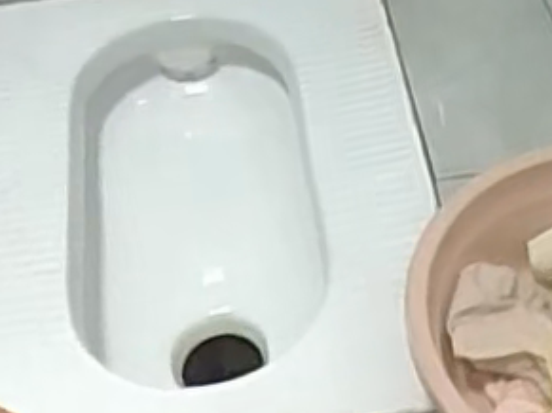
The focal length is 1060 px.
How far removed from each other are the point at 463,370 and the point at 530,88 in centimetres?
39.2

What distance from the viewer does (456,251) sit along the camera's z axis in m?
0.818

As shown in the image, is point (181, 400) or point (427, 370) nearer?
point (427, 370)

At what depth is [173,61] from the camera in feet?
3.905

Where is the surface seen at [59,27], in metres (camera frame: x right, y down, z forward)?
(-0.232, -0.193, 1.184)

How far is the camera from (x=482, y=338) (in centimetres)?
80.0

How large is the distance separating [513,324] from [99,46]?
584 mm

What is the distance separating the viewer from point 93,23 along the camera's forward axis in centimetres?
118.7

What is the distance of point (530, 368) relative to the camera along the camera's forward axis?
0.795 m

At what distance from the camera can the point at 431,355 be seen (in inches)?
29.63

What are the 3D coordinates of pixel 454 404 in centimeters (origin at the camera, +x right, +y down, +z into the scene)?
(12.5, 13.9, 73.8)

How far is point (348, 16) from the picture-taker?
1.162m

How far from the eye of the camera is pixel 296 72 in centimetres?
112.3

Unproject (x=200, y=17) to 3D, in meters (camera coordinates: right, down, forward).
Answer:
(-0.081, -0.204, 1.171)

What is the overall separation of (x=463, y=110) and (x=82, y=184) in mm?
404

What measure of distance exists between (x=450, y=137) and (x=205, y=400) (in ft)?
1.364

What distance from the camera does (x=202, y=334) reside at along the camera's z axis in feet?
3.545

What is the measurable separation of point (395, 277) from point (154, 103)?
0.440 m

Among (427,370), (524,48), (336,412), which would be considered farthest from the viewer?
(524,48)

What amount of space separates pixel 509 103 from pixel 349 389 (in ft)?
1.336

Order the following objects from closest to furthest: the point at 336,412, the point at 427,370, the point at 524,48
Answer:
the point at 427,370 → the point at 336,412 → the point at 524,48

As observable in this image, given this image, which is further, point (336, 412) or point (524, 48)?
point (524, 48)
